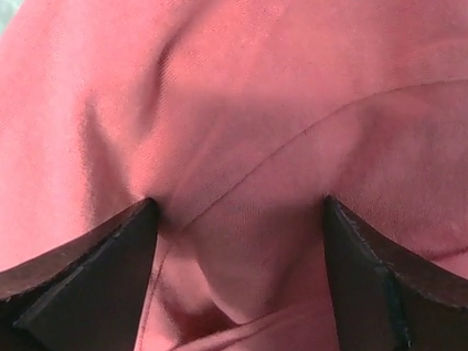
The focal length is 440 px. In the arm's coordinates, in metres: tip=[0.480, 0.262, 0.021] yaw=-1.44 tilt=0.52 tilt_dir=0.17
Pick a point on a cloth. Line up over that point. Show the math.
Cloth: pixel (234, 57)
Where the gripper would land: (238, 208)
Error right in the image ≈ 0.000 m
Error up in the image ≈ 0.051 m
Image right, in the arm's axes = (cos(yaw), sin(yaw)) = (cos(-1.44), sin(-1.44)) = (0.130, -0.991)
Image up, in the arm's axes = (-sin(yaw), cos(yaw)) = (0.991, 0.130)
Move = error right × image right + error up × image up = 0.000 × (0.130, -0.991) + 0.051 × (0.991, 0.130) = (0.051, 0.007) m
Target = tip + move = (0.480, 0.262) + (0.051, 0.007) = (0.531, 0.269) m
Distance to move = √(0.051² + 0.007²) = 0.051 m
Already lined up (within 0.02 m)? 0.051 ≥ 0.02, so no
